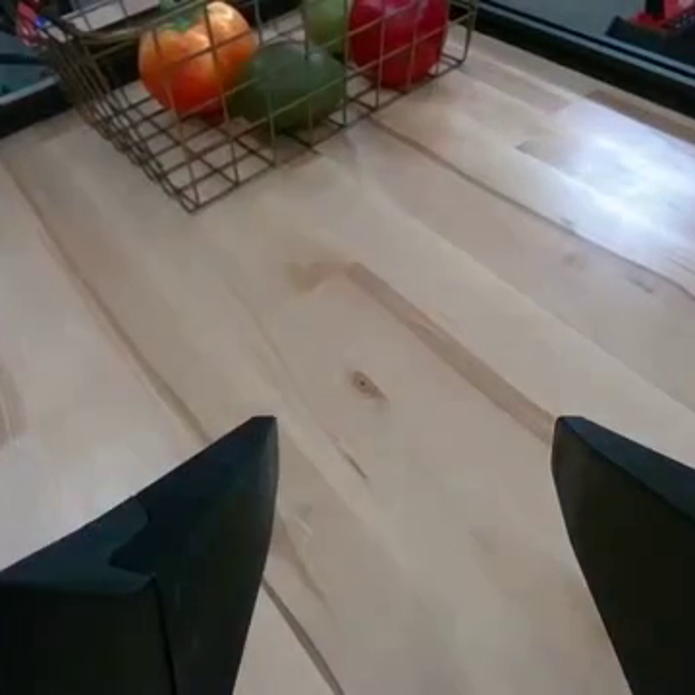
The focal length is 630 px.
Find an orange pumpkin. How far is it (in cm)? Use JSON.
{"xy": [192, 58], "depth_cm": 40.8}
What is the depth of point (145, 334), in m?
0.319
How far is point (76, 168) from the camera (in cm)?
42.9
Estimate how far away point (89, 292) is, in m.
0.345
